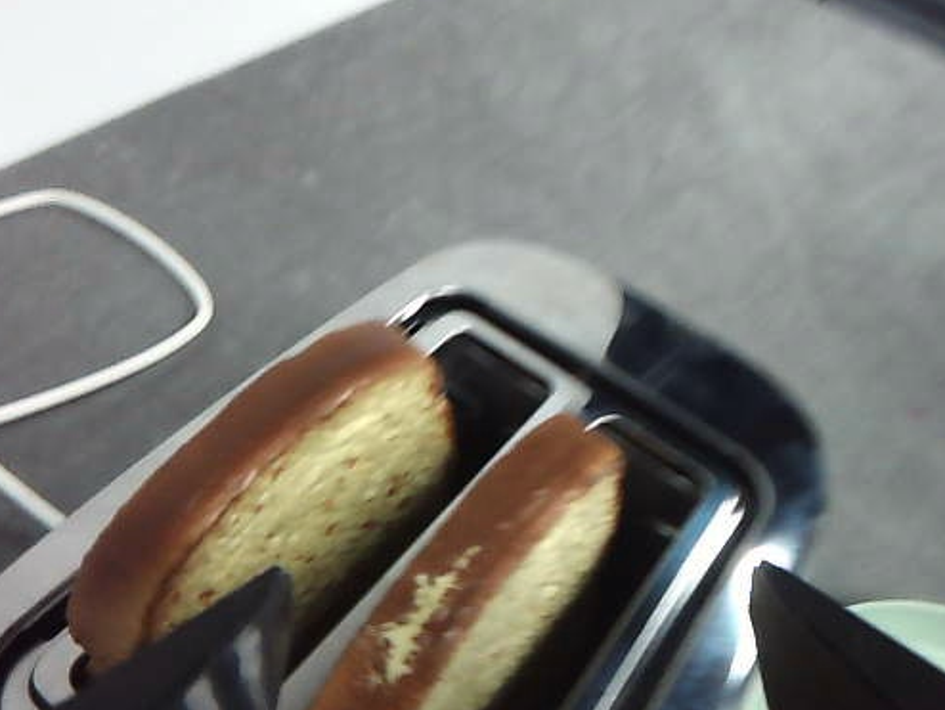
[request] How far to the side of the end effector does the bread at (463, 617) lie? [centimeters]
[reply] left: 1.2
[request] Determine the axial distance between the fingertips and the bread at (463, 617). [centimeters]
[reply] 3.6
